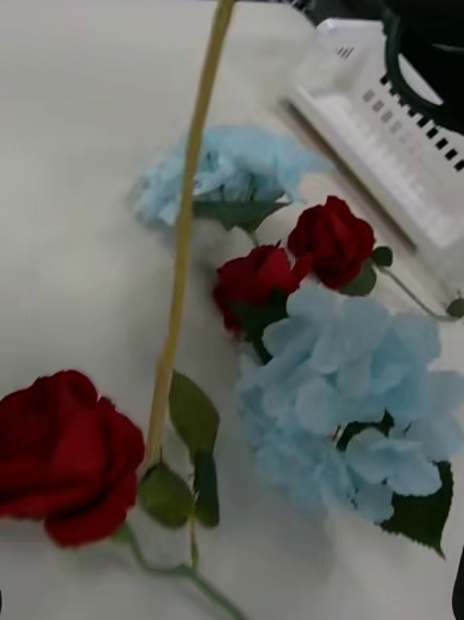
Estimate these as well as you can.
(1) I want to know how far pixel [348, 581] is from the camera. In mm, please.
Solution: 381 mm
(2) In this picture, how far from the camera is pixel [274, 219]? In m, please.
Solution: 0.571 m
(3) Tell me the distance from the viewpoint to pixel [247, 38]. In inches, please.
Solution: 31.1 in
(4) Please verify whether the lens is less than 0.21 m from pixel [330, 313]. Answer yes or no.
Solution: No
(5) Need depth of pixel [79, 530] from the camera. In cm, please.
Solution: 24.2 cm
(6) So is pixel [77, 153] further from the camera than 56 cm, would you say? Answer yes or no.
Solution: No
